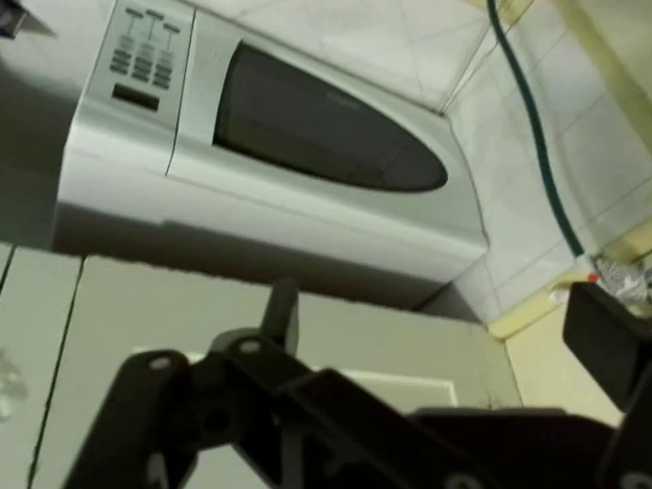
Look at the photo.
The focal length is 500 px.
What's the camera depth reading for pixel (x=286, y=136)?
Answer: 54.8 cm.
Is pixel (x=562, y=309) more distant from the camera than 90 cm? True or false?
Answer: False.
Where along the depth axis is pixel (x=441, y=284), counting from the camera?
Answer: 64.5 cm.
